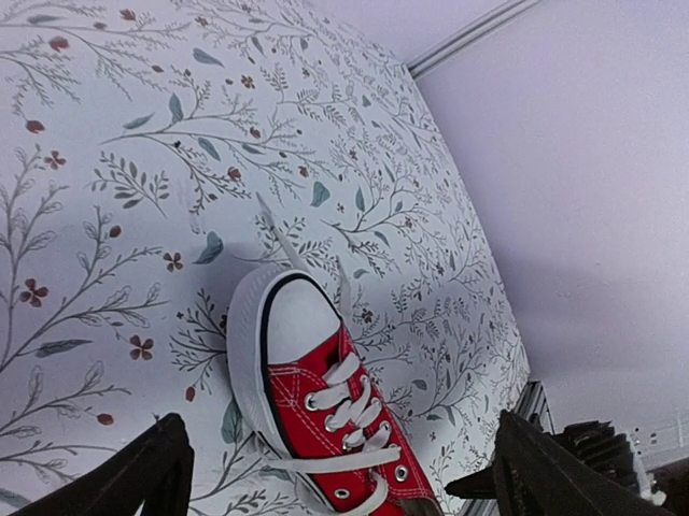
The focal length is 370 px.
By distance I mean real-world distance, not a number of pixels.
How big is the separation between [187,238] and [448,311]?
0.33 meters

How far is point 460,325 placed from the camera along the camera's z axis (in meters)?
0.44

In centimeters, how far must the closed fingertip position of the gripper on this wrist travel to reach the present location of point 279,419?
9.0

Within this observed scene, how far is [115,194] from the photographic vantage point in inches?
7.09

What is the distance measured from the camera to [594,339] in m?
0.58

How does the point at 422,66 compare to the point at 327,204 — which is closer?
the point at 327,204

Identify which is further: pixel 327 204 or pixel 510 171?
pixel 510 171

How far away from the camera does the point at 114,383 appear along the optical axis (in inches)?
5.79

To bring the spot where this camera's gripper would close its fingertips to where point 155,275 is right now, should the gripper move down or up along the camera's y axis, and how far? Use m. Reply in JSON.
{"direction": "up", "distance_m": 0.039}

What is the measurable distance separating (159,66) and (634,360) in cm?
84.6

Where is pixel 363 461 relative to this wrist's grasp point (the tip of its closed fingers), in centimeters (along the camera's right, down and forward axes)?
(1.1, 5.9, 7.9)

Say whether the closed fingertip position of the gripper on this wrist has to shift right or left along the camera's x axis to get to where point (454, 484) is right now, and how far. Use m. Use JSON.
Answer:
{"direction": "right", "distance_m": 0.076}

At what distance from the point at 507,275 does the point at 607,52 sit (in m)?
0.50

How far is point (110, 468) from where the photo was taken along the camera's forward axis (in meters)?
0.06

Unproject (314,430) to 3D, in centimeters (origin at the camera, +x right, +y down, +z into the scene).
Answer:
(-1.3, 9.1, 17.3)

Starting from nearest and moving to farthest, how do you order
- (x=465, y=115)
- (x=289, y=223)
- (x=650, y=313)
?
(x=289, y=223)
(x=650, y=313)
(x=465, y=115)

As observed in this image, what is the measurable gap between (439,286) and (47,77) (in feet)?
1.43

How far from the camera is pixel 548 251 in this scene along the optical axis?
629 mm

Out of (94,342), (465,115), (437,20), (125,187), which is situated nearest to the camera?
(94,342)

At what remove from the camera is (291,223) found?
0.925 feet

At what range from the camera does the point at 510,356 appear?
1.833 ft

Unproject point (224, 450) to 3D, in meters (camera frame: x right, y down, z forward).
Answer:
(-0.064, 0.109, 0.175)

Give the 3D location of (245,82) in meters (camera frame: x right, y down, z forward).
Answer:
(-0.086, -0.154, 0.300)

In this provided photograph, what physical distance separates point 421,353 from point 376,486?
0.19m

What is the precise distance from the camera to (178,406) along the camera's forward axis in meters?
0.17

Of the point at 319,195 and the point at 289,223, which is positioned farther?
the point at 319,195

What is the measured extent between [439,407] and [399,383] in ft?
0.24
